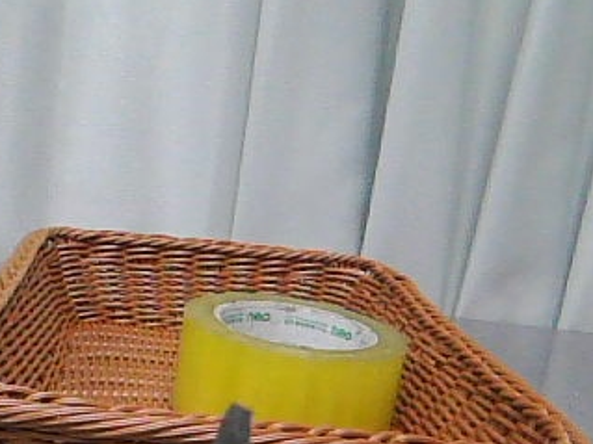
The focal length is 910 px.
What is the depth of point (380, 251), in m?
0.794
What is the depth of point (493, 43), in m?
0.757
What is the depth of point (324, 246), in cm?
79.6
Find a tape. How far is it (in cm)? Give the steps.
Location: (307, 363)
Edges: (180, 347), (400, 373)
Size in pixels = sqrt((400 - 180)^2 + (373 - 347)^2) = 222 px
True size ≈ 10.4 cm
Distance from the camera = focal length * true size / size in pixels = 910 * 10.4 / 222 = 42.6 cm
